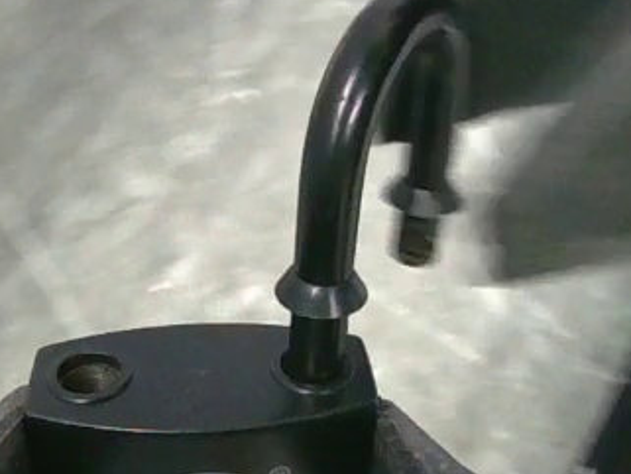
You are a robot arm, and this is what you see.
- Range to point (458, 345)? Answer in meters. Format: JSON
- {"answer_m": 0.493}
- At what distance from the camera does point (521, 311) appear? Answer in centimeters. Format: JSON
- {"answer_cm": 51.4}
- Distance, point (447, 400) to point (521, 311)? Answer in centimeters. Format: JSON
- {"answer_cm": 7.6}
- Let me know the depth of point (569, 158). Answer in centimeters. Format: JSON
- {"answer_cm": 9.9}
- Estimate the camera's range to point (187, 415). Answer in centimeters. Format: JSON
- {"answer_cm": 12.0}
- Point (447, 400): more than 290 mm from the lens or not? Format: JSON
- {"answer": true}
